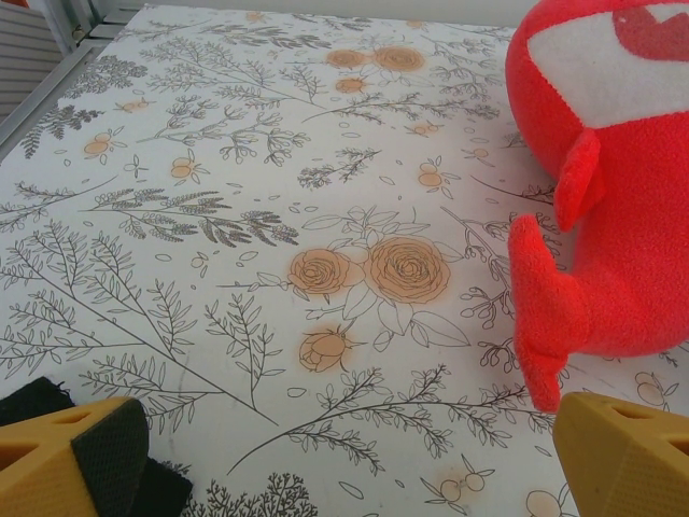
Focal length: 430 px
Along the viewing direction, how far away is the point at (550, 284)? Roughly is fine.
The point at (550, 284) sits about 6 inches away.
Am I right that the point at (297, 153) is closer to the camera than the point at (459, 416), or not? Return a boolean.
false
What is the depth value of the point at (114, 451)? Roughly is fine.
Close to 3 inches.
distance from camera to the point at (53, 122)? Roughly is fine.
Around 10 inches.
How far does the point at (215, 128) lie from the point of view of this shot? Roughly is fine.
About 10 inches from the camera.
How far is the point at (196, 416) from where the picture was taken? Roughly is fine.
About 6 inches.
